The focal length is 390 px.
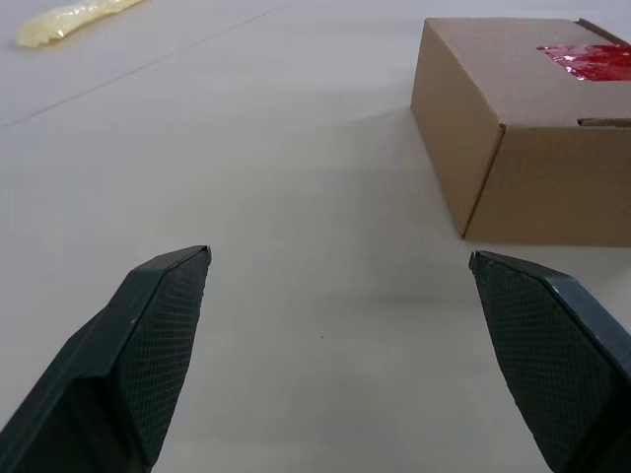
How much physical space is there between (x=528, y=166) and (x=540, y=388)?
0.386 ft

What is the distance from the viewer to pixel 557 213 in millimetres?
176

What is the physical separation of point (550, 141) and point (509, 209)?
0.035 meters

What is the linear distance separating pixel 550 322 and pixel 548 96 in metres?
0.139

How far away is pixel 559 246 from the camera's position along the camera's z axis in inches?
7.57

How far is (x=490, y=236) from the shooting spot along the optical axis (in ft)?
0.618

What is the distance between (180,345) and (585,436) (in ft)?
0.242

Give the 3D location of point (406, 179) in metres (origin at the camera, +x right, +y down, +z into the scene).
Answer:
(0.055, -0.035, 0.234)

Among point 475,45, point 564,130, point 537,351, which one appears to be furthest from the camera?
point 475,45

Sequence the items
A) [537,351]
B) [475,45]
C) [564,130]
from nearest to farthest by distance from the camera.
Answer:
[537,351], [564,130], [475,45]

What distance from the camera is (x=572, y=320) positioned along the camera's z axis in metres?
0.064

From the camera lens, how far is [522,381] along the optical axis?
76mm

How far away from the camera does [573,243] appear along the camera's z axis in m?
0.190

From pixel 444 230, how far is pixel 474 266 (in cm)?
10.0

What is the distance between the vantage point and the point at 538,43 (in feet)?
0.751

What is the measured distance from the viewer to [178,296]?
0.079 meters

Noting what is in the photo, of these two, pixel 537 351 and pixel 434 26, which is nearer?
pixel 537 351

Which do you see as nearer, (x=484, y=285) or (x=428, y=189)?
(x=484, y=285)

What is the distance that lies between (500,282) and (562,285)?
18 mm

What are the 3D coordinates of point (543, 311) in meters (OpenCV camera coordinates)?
(0.042, 0.014, 0.071)

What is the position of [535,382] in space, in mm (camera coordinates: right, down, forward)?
(41, 27, 72)

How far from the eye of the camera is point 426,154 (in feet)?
0.837

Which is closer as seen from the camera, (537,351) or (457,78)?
(537,351)
